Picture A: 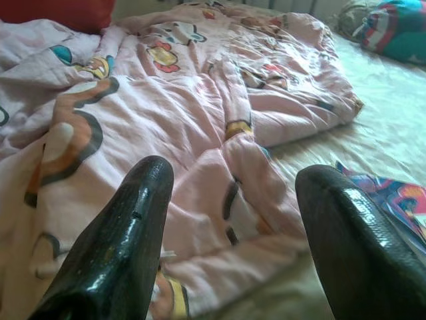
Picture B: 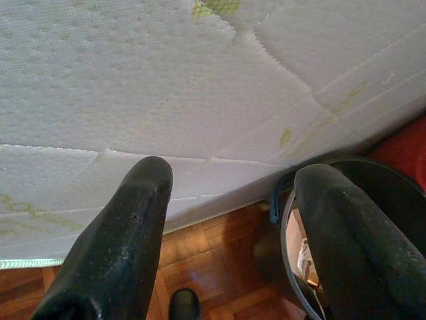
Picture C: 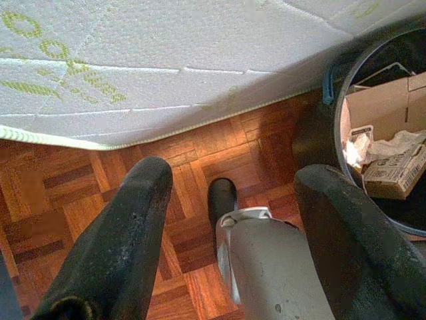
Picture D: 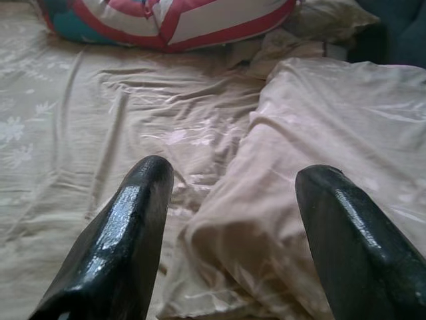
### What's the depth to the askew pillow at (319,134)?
46.3 centimetres

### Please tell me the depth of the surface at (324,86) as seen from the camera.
57.8 centimetres

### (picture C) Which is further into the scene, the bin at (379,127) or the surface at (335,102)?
the bin at (379,127)

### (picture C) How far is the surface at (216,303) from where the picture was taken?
65.2 centimetres

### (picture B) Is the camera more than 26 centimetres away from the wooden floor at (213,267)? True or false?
true

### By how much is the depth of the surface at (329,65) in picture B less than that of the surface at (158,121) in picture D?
45.8 centimetres

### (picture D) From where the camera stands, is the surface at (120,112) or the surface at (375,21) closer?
the surface at (120,112)

